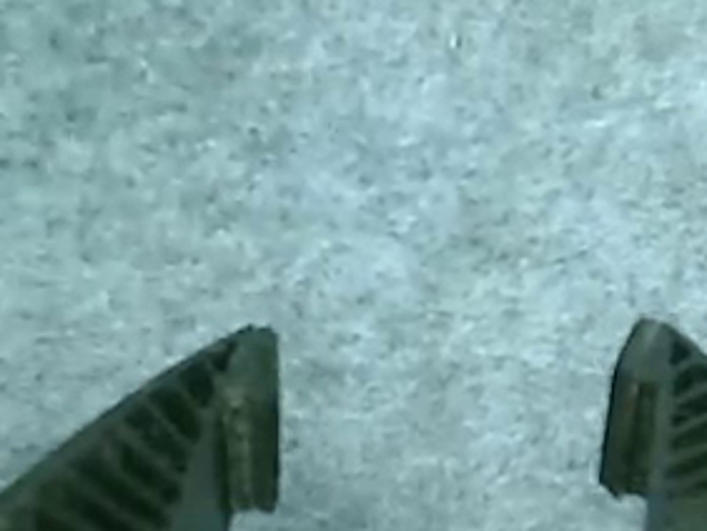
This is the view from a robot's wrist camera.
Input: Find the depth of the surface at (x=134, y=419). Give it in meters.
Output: 0.108 m.
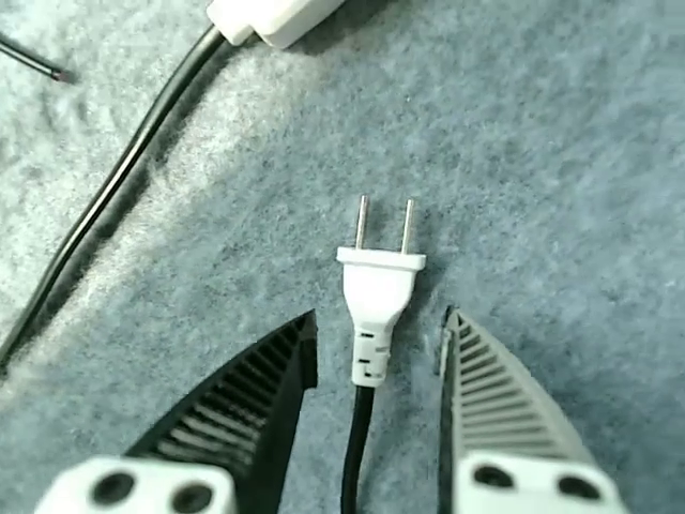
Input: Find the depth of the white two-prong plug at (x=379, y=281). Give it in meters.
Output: 0.133 m.
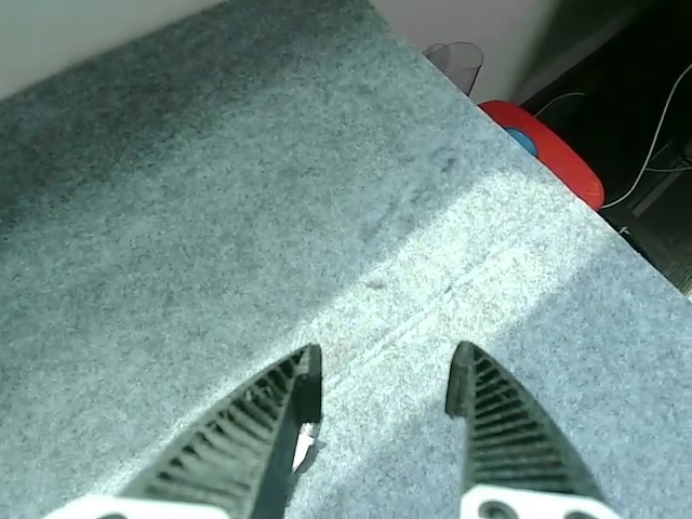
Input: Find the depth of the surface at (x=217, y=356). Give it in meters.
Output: 0.293 m.
